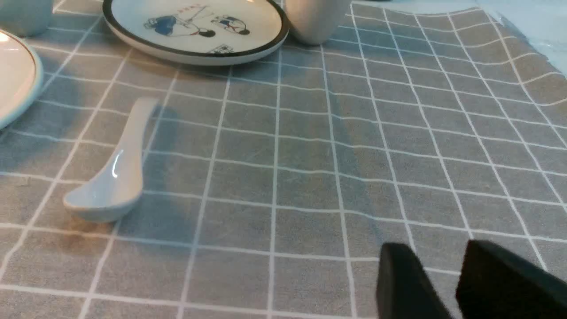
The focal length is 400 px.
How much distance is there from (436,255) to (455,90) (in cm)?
24.8

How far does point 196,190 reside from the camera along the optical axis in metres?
0.285

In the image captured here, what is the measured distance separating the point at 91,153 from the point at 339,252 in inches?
7.47

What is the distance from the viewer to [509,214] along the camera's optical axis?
32.6 centimetres

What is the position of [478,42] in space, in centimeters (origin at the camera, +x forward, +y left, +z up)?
(55.4, -25.7, 17.0)

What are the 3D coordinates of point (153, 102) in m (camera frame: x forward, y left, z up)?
(0.336, 0.115, 0.054)

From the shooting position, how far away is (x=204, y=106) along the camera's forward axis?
0.355 metres

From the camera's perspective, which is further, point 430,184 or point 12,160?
point 430,184

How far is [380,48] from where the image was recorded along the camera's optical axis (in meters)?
0.502

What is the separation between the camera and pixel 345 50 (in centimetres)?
48.1

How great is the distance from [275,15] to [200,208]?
285mm

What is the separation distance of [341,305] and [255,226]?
0.247 ft

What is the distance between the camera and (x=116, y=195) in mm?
246

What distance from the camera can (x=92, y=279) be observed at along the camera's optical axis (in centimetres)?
22.5

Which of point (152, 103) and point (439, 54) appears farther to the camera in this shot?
point (439, 54)

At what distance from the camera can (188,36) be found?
427 mm

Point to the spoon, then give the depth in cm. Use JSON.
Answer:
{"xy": [115, 173], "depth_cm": 26.8}

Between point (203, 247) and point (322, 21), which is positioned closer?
point (203, 247)
